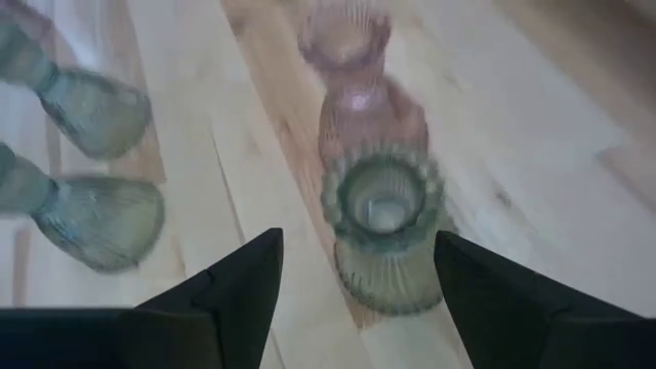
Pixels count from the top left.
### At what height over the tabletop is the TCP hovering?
Approx. 8.2 cm.

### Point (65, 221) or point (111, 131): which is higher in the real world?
Point (65, 221).

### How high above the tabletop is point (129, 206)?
Approx. 2.0 cm.

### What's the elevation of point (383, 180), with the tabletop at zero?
Approx. 5.1 cm.

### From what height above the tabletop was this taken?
Approx. 18.9 cm.

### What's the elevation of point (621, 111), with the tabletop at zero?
Approx. 0.0 cm.

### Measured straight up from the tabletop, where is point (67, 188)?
Approx. 5.3 cm.

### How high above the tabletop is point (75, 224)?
Approx. 4.0 cm.

